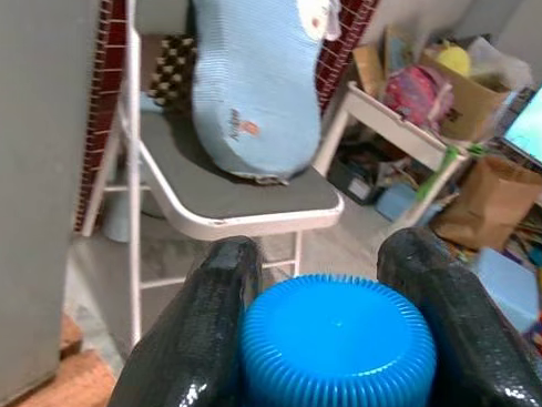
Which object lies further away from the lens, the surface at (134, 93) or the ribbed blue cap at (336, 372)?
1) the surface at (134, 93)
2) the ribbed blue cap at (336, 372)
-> 1
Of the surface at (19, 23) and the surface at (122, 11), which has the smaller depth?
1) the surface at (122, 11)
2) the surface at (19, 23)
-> 2
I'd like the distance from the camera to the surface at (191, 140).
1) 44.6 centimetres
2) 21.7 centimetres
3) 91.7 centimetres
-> 3
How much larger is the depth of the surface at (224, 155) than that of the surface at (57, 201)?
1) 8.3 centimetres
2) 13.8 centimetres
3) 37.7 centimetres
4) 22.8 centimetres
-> 3
